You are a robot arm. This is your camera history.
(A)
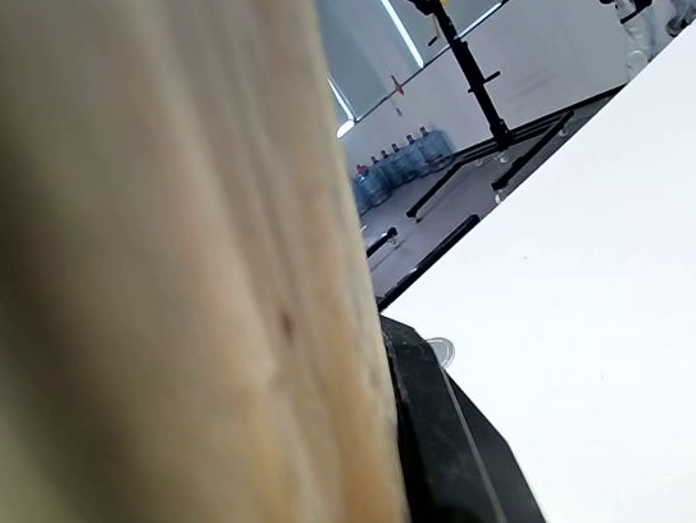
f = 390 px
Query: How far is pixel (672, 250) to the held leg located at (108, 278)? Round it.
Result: 34 cm
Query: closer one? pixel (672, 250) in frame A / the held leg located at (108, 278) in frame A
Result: the held leg located at (108, 278) in frame A
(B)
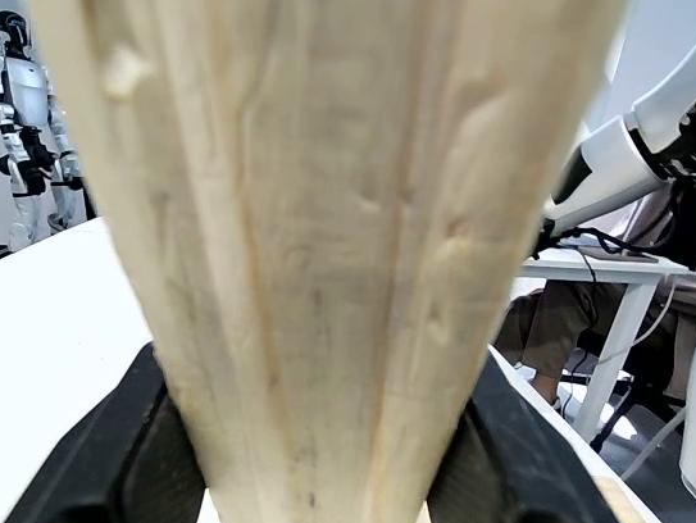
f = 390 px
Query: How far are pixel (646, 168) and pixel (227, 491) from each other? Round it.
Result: 38 cm
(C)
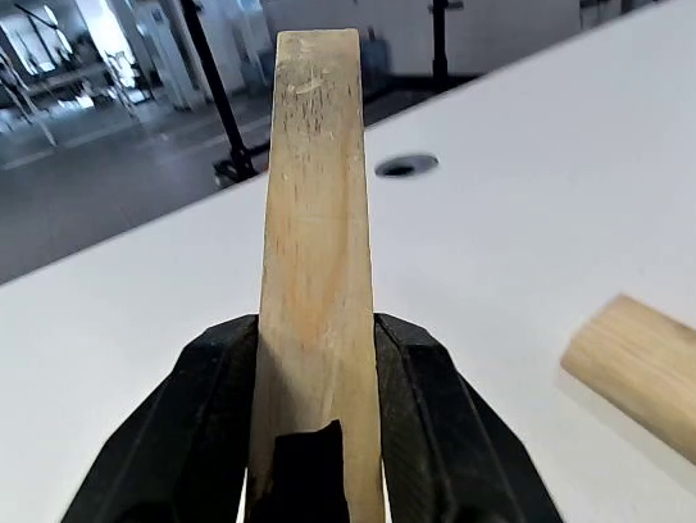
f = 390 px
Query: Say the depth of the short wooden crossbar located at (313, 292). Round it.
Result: 9 cm
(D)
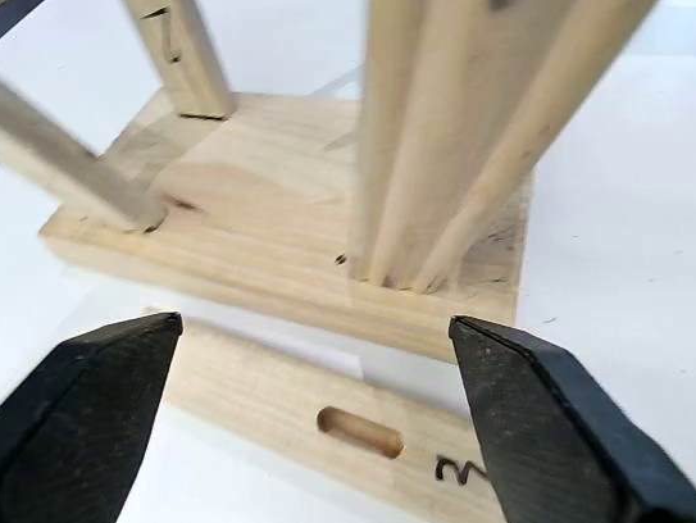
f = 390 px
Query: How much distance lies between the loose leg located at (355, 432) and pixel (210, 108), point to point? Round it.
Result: 19 cm
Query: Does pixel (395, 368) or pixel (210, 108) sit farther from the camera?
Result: pixel (210, 108)
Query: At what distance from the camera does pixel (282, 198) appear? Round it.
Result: 19 cm
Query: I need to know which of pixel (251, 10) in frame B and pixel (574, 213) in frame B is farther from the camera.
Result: pixel (574, 213) in frame B
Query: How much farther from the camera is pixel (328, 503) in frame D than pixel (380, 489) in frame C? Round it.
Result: 6 cm
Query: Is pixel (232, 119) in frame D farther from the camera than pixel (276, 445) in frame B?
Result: yes
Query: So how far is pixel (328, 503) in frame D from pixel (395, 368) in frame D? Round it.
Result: 6 cm
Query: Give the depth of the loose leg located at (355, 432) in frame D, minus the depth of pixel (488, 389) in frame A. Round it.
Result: -13 cm
